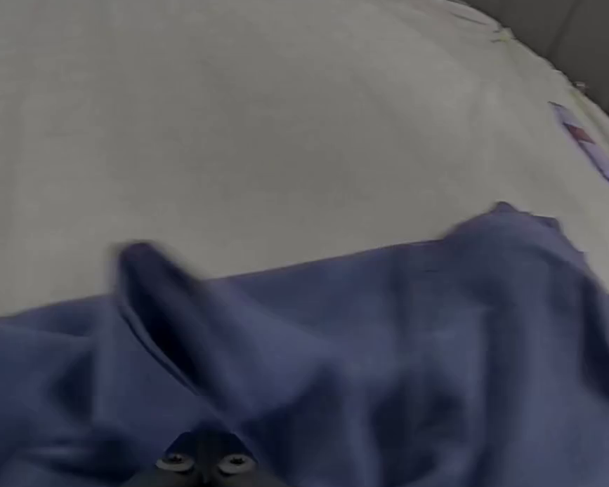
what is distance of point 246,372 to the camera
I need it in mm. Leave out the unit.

122

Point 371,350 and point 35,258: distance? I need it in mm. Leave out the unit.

144

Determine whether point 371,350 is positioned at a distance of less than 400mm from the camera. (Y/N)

Y

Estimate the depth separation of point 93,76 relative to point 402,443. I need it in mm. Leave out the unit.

114

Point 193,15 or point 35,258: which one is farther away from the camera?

point 193,15

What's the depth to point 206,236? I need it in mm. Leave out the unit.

181

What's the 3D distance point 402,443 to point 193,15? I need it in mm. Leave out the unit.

433

